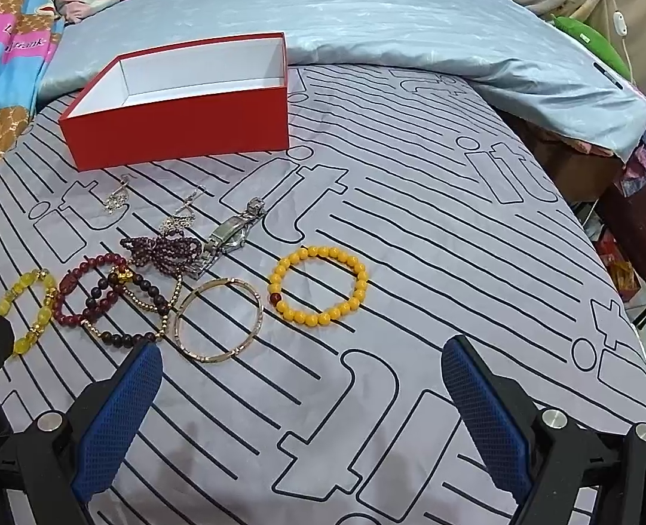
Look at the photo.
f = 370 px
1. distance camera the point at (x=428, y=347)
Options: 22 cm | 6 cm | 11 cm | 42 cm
22 cm
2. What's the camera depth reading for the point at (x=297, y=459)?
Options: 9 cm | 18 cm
18 cm
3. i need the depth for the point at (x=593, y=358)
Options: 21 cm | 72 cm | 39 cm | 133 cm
21 cm
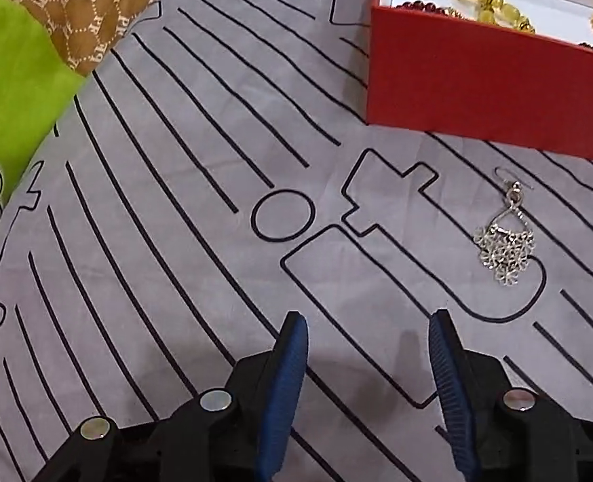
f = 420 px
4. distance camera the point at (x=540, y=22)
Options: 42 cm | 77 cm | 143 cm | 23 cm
23 cm
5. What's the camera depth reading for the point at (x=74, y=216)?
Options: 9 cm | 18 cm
18 cm
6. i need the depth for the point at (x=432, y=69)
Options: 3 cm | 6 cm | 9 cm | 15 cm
15 cm
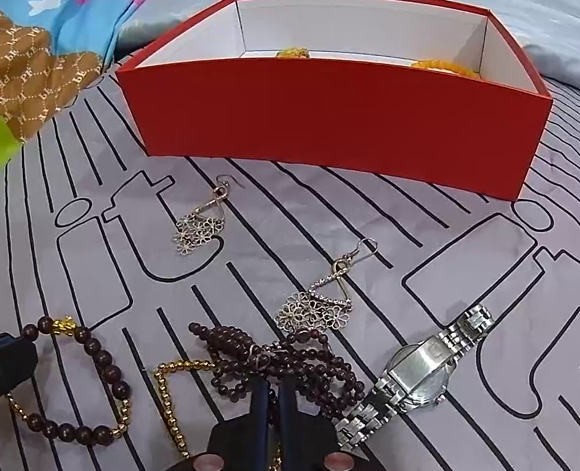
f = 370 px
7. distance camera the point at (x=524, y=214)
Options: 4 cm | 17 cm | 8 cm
17 cm
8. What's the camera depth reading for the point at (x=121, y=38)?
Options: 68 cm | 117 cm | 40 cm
40 cm
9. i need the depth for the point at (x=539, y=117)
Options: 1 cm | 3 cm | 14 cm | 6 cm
14 cm
